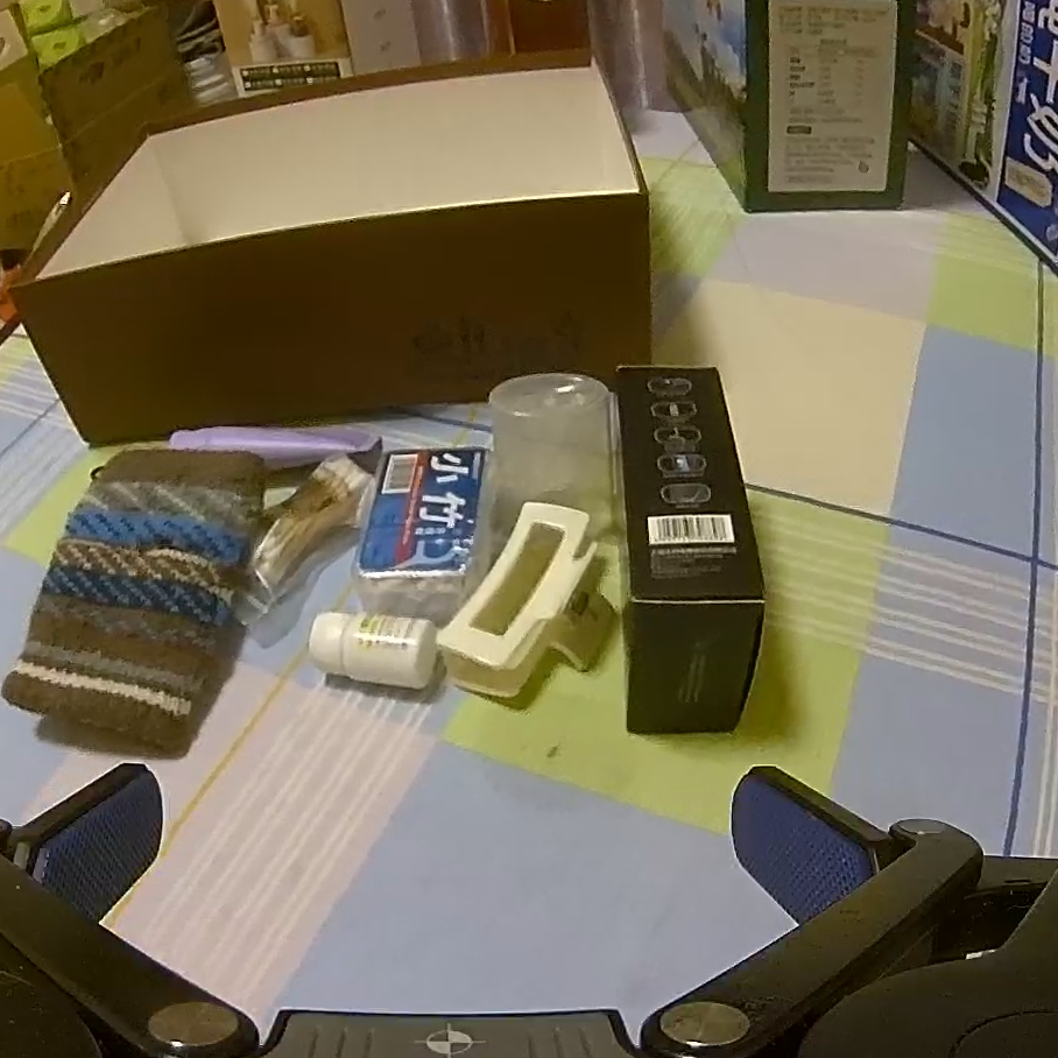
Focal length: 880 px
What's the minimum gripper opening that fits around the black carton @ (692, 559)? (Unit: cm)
~4.3 centimeters
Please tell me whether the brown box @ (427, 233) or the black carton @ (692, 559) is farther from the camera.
the brown box
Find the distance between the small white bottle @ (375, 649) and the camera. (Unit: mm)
~339 millimeters
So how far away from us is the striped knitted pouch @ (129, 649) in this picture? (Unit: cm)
~35.4 centimeters
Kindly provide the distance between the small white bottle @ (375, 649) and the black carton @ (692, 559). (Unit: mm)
~130 millimeters
